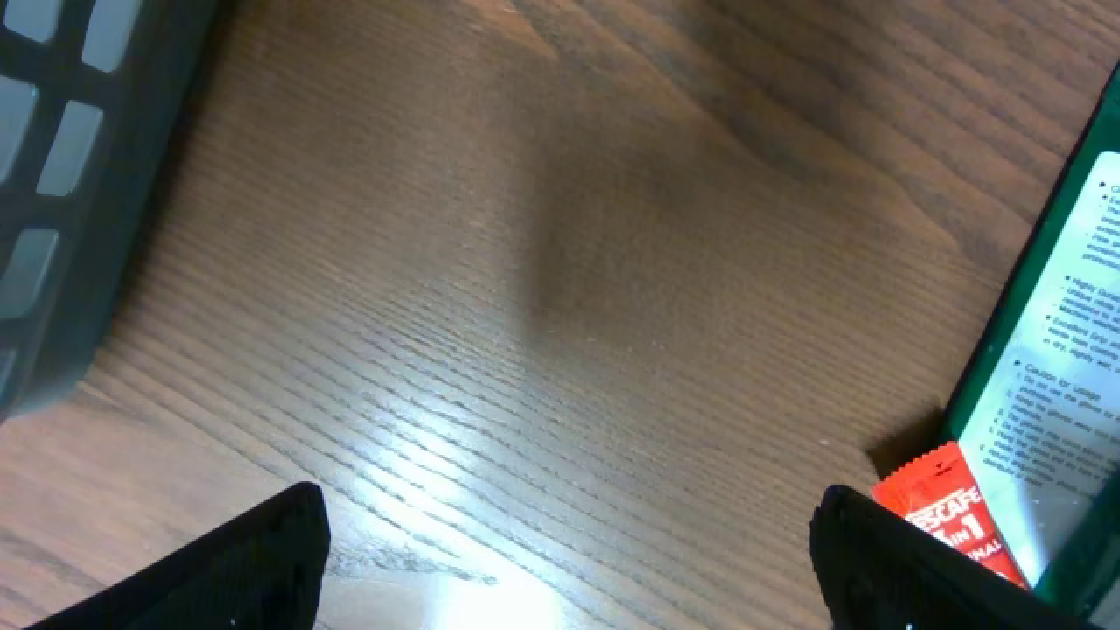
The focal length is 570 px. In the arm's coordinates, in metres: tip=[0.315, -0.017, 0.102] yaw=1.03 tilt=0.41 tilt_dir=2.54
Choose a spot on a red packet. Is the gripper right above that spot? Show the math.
Red packet: pixel (931, 492)
Going straight down, the gripper lands at: (553, 397)
Error right in the image ≈ 0.127 m
Error up in the image ≈ -0.029 m
Image right, in the arm's axes = (cos(yaw), sin(yaw)) = (cos(1.03), sin(1.03)) = (0.515, 0.857)
Image up, in the arm's axes = (-sin(yaw), cos(yaw)) = (-0.857, 0.515)
Move = error right * image right + error up * image up = 0.127 * (0.515, 0.857) + (-0.029) * (-0.857, 0.515) = (0.090, 0.094) m
New position = tip + move = (0.315, -0.017) + (0.090, 0.094) = (0.405, 0.077) m
Length of the move = sqrt(0.090^2 + 0.094^2) = 0.130 m
Lined up (within 0.02 m)? 0.130 >= 0.02, so no
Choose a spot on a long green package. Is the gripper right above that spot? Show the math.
Long green package: pixel (1033, 412)
Going straight down, the gripper lands at: (553, 397)
Error right in the image ≈ 0.165 m
Error up in the image ≈ -0.001 m
Image right, in the arm's axes = (cos(yaw), sin(yaw)) = (cos(1.03), sin(1.03)) = (0.515, 0.857)
Image up, in the arm's axes = (-sin(yaw), cos(yaw)) = (-0.857, 0.515)
Move = error right * image right + error up * image up = 0.165 * (0.515, 0.857) + (-0.001) * (-0.857, 0.515) = (0.086, 0.141) m
New position = tip + move = (0.315, -0.017) + (0.086, 0.141) = (0.401, 0.124) m
Length of the move = sqrt(0.086^2 + 0.141^2) = 0.165 m
Lined up (within 0.02 m)? 0.165 >= 0.02, so no
